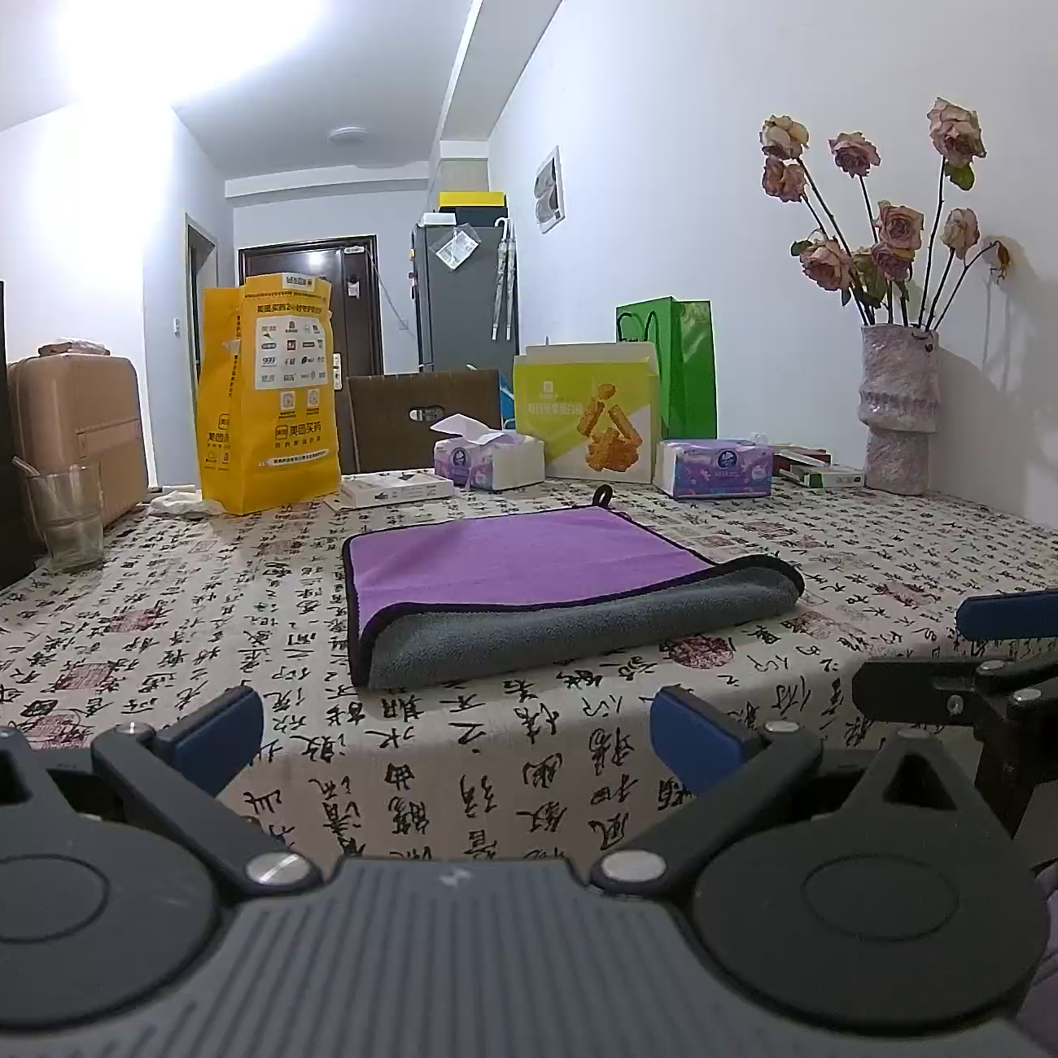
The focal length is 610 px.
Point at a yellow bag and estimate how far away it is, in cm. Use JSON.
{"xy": [268, 446], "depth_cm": 74.5}
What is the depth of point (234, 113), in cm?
292.4
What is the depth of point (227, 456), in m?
0.752
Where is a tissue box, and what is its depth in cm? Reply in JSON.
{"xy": [495, 461], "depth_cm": 78.9}
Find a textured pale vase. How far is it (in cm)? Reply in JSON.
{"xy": [902, 383], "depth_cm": 64.7}
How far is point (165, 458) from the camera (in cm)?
298.7
